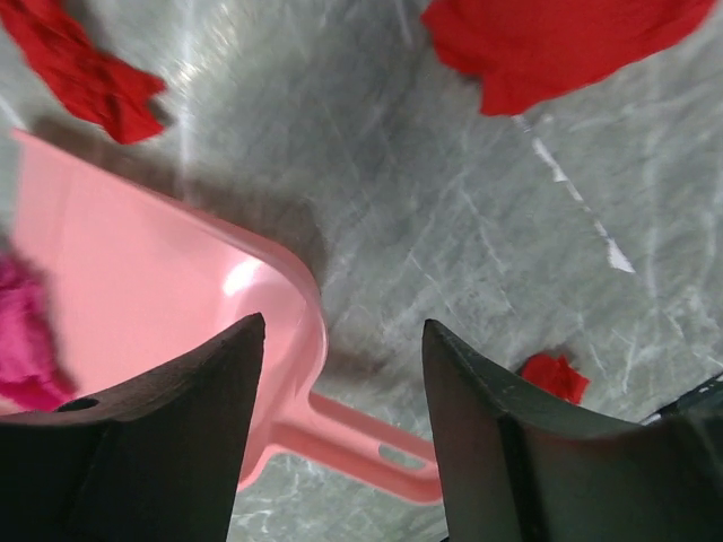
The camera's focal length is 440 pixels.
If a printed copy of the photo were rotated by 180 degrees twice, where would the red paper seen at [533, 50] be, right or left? Right.
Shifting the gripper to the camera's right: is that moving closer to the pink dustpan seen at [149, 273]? No.
